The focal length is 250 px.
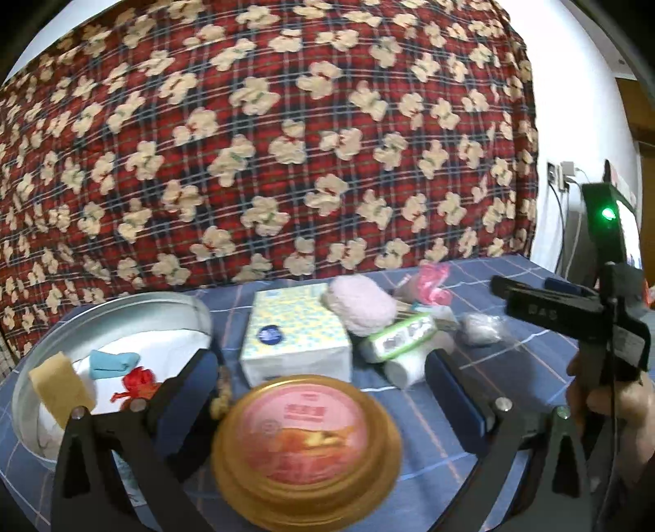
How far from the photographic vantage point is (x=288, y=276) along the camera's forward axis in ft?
1.53

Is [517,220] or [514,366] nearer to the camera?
[514,366]

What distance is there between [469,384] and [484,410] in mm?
15

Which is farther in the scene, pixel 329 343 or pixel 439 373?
pixel 329 343

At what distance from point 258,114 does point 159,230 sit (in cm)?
25.4

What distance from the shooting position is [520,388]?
0.574 ft

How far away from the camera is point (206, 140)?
12.59 inches

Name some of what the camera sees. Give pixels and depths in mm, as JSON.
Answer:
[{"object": "gold-rimmed can", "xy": [307, 450], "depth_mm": 110}, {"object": "round tin", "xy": [197, 311], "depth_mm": 273}]

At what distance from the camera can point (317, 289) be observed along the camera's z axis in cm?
29.2

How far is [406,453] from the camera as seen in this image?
0.475ft

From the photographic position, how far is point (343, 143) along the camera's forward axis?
37.7 cm

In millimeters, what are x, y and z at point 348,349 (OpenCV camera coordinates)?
(23, 58, 202)

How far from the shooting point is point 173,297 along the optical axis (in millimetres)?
280

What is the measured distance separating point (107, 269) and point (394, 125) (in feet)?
2.04

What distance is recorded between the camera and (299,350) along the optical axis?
0.644 ft

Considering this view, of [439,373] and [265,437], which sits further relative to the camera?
[265,437]

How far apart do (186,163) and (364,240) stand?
1.143ft

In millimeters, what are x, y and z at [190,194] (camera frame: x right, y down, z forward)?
(-210, -139, 351)
